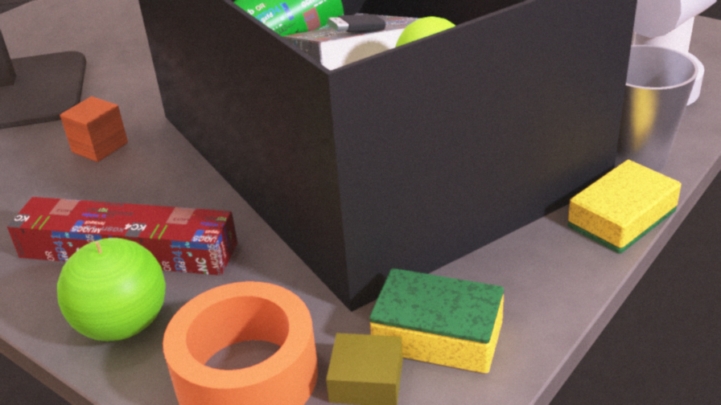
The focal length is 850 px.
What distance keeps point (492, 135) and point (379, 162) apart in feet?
0.36

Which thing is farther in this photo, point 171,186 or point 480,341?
point 171,186

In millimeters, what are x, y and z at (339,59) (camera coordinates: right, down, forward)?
(-18, -128, 760)

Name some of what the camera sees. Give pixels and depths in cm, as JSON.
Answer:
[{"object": "sponge", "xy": [624, 206], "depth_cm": 74.0}, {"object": "block", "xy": [94, 128], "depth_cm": 89.3}, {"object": "cup", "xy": [653, 106], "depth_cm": 77.3}]

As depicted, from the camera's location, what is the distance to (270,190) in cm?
76.0

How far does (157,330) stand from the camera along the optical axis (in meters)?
0.70

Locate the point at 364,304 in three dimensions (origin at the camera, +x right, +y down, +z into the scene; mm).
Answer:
(3, 84, 706)

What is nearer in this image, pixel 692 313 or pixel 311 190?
pixel 311 190

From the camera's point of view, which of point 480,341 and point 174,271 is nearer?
point 480,341

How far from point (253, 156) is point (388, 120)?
187 millimetres

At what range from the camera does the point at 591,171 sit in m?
0.80

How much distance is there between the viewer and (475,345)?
0.62 metres

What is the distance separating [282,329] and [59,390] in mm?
189

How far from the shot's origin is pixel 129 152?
3.031 feet

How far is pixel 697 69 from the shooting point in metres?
0.78

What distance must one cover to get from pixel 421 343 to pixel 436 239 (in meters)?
0.11

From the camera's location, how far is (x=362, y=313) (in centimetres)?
69.9

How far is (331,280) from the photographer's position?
714mm
